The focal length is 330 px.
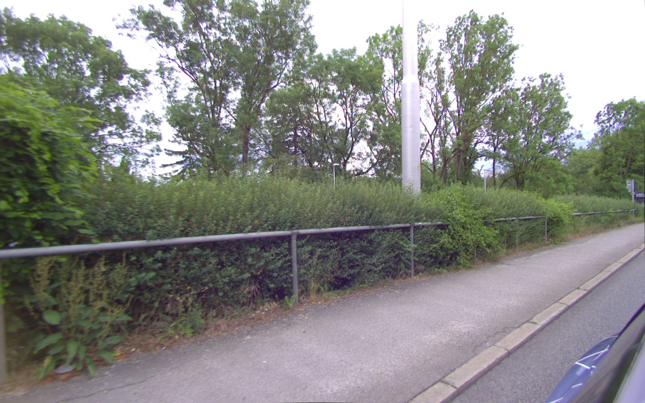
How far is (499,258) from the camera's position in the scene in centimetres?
775

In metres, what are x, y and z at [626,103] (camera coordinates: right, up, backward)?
(37.18, 10.91, -40.25)

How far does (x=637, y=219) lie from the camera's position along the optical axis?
2100 centimetres

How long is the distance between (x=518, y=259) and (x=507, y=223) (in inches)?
35.9

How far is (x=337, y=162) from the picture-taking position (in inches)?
1134

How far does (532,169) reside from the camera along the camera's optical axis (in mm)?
41701

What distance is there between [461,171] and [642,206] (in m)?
25.3

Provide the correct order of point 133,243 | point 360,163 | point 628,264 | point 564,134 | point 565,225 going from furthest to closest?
point 564,134 → point 360,163 → point 565,225 → point 628,264 → point 133,243

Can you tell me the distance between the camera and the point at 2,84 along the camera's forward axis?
3.10 m

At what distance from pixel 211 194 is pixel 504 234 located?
771 cm

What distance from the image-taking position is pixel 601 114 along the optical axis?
1678 inches

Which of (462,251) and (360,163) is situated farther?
(360,163)

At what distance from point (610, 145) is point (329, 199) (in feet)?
190

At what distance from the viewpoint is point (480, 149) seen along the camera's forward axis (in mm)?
40507

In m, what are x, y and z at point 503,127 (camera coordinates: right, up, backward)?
(22.39, 8.12, -40.28)

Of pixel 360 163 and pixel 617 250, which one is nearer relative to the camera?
pixel 617 250

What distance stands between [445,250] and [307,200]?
11.7 ft

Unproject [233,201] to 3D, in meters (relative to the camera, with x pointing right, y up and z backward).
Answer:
(-1.11, -0.05, -4.36)

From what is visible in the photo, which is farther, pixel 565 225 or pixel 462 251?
pixel 565 225

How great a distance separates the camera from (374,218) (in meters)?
5.13

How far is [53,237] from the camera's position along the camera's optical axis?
2890 millimetres

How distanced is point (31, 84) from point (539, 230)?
11971 mm

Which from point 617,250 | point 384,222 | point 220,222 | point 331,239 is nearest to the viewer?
point 220,222
